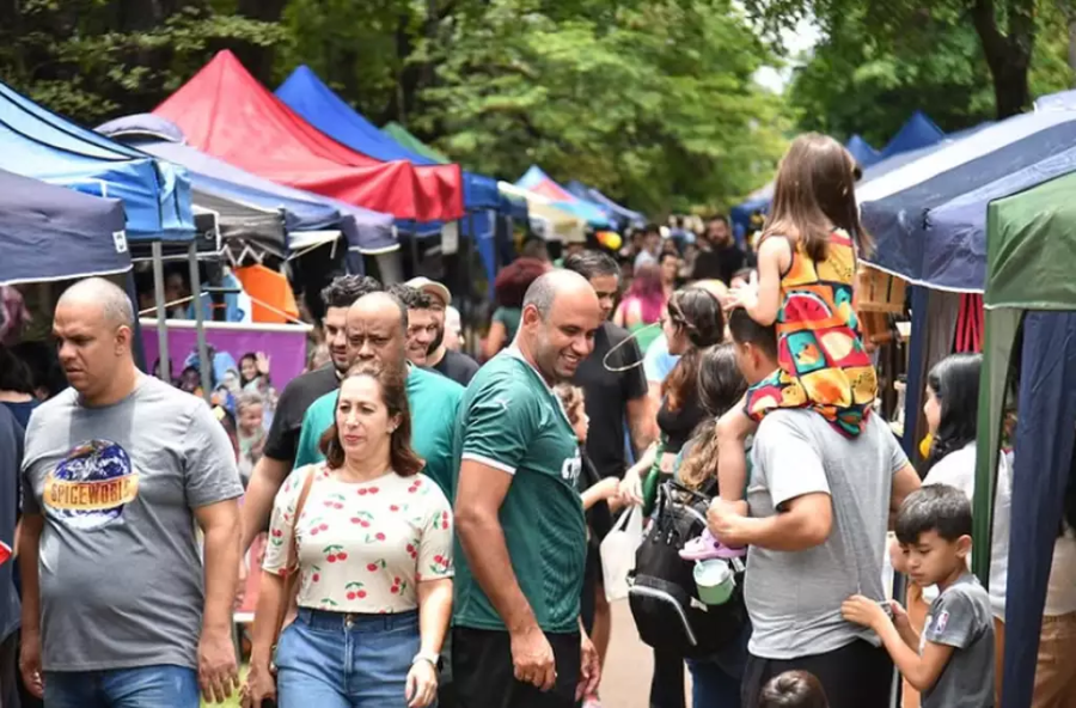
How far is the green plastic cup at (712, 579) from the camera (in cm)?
1307.4
